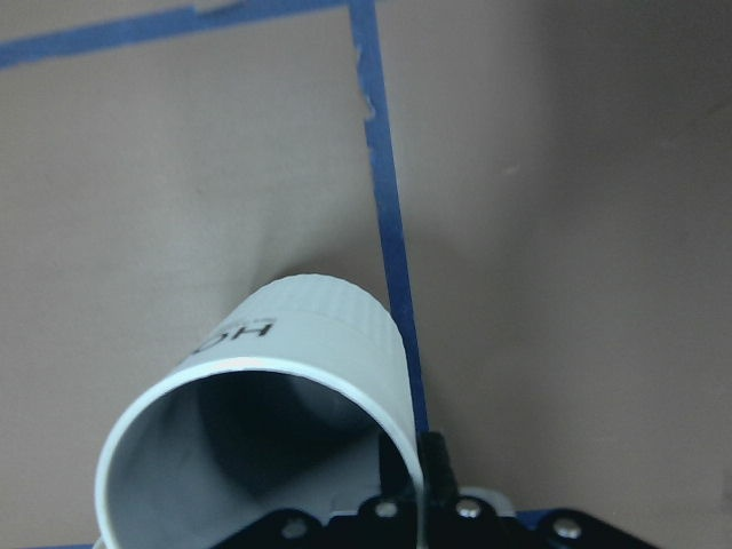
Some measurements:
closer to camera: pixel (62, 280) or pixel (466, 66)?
Pixel (466, 66)
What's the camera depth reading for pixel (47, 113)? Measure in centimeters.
21.9 cm
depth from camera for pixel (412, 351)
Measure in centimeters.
23.7 cm
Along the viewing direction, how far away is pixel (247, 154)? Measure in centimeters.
21.9 cm
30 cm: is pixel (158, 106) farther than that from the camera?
No
